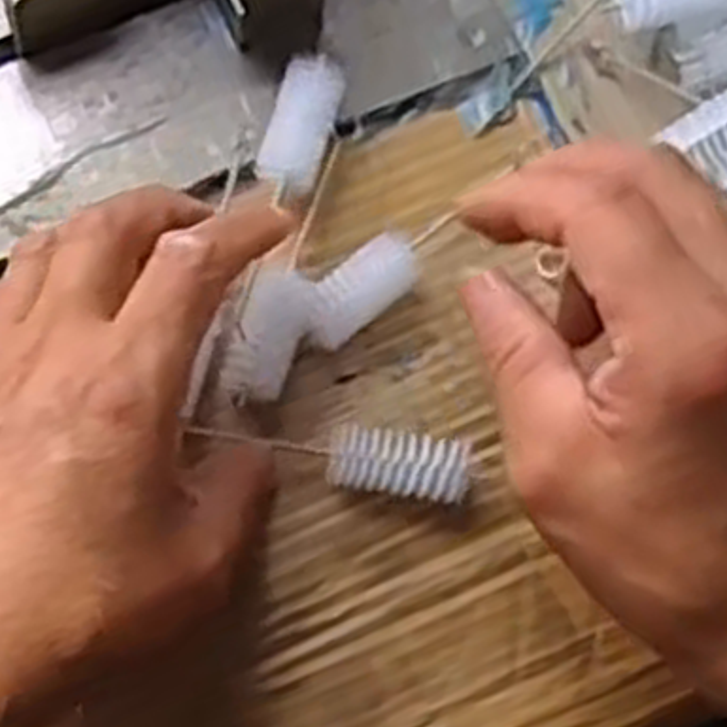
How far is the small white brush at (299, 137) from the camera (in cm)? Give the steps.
Edge pixels: (324, 55), (277, 198)
Actual span across the view ≈ 4.7 cm
Span in pixels = √((324 − 277)² + (198 − 55)²) = 151 px
Focal length ≈ 1450 px
Depth = focal length × actual span ÷ span in pixels = 1450 × 4.7 ÷ 151 = 45.1 cm
